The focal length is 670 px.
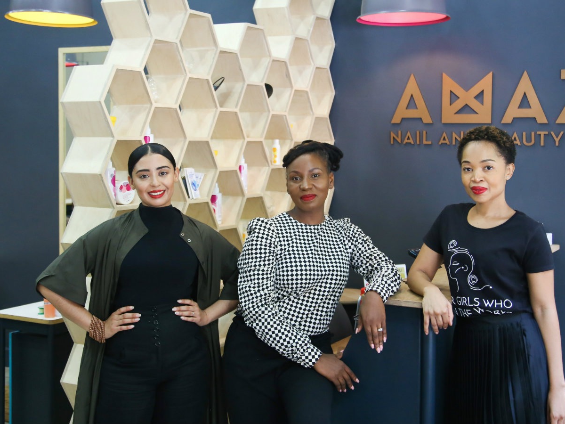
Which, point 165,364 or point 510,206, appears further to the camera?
point 510,206

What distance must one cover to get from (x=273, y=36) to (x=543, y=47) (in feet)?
5.08

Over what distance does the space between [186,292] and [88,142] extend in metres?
0.79

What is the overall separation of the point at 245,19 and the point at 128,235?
97.4 inches

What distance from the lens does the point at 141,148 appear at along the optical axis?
247 cm

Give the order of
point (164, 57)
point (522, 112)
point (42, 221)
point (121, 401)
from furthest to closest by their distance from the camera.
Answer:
point (42, 221) → point (522, 112) → point (164, 57) → point (121, 401)

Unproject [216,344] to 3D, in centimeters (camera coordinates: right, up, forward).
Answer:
(-26, -53, 268)

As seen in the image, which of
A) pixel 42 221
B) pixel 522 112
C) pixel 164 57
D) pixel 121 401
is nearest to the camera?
pixel 121 401

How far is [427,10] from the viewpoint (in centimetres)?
338

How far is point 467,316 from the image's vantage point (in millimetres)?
2432

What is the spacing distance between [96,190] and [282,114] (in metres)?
1.46

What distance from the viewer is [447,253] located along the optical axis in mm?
2473

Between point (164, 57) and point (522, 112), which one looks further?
point (522, 112)

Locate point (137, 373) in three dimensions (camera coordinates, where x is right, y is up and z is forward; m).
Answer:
(-0.51, -0.57, 2.39)

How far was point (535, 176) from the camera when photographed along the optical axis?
12.4ft

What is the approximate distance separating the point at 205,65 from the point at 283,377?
163 centimetres

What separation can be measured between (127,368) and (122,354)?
50mm

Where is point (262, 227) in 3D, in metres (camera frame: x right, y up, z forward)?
(-0.08, -0.06, 2.55)

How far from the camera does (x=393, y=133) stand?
4147 mm

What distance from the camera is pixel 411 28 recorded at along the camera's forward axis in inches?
160

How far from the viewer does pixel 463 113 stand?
12.9 feet

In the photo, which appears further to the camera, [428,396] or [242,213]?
[242,213]

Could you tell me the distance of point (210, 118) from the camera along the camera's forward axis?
337 centimetres
